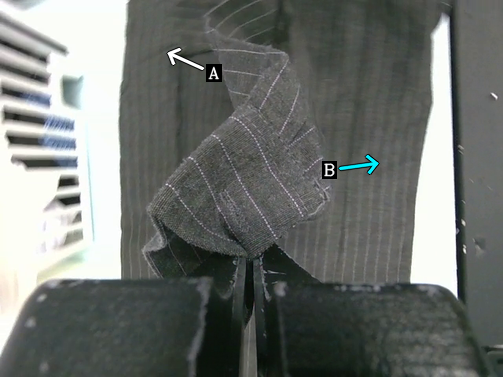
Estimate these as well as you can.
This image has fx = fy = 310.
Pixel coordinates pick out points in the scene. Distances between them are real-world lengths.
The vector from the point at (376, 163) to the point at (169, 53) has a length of 265 mm.
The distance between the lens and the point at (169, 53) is 355 mm.
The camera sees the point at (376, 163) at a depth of 328 mm.
